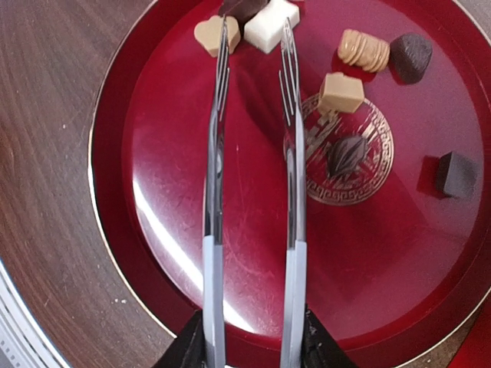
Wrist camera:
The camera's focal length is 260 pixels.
(1) What is the projected distance from the fingertips to the chocolate located at (411, 51) along the approach direction (inches)? Number only.
Solution: 3.5
(2) Before approaching the chocolate located at (411, 51), how far must I move horizontally and vertically to be lined up (inches)? Number only. Use signs: + is right and down.
Solution: 3.9, -4.4
